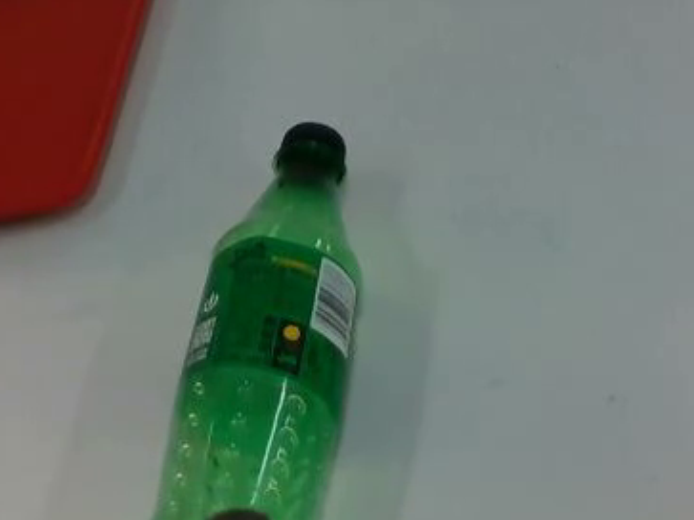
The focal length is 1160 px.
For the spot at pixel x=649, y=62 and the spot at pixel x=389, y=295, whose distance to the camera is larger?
the spot at pixel x=649, y=62
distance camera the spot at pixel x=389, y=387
46.7 cm
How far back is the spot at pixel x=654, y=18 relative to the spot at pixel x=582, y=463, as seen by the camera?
16.8 cm
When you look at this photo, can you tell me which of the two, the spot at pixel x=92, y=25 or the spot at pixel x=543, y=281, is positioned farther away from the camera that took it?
the spot at pixel x=92, y=25
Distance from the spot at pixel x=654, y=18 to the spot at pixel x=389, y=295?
22.8 cm
